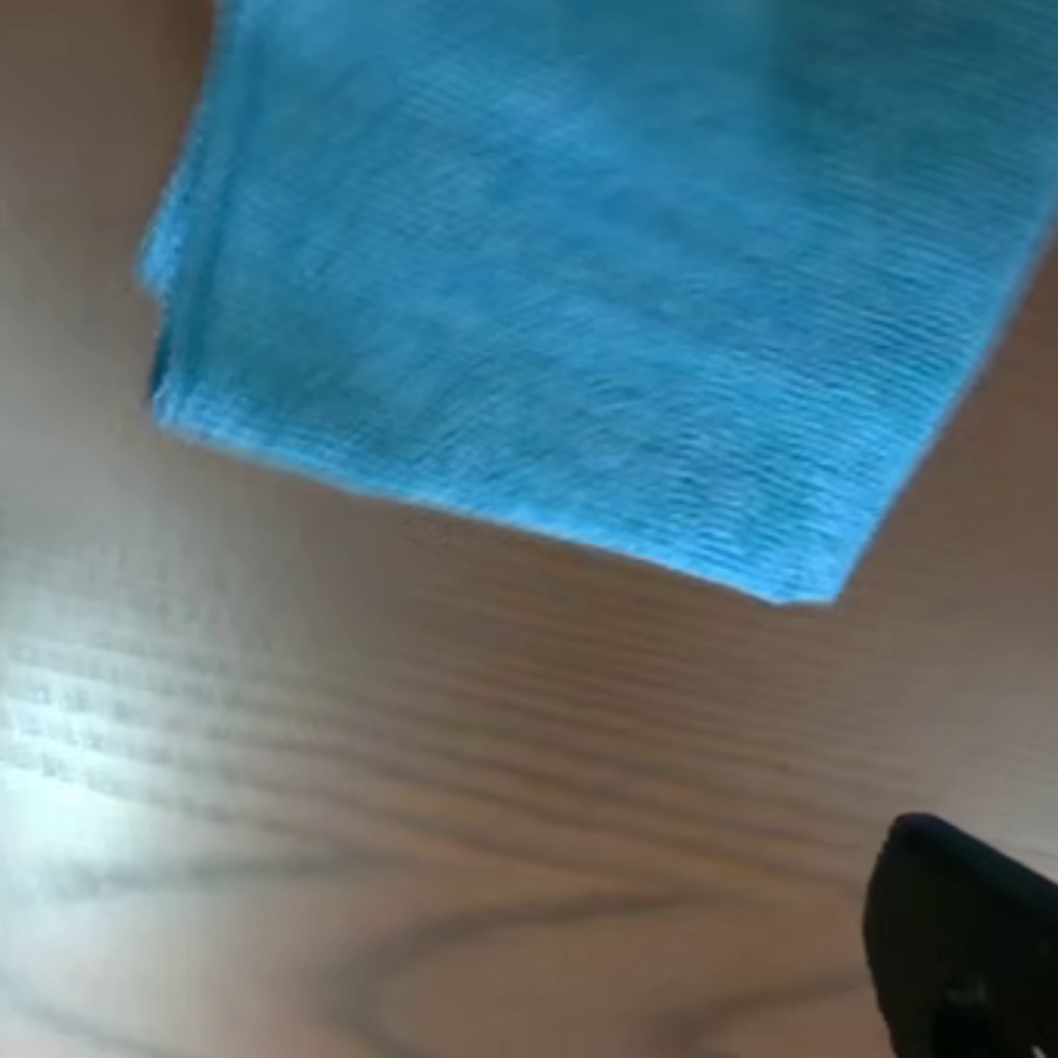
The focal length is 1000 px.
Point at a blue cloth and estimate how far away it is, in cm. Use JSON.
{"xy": [603, 218], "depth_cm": 17.0}
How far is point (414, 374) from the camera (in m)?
0.167
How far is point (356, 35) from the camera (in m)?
0.158
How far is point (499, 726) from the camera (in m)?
0.227
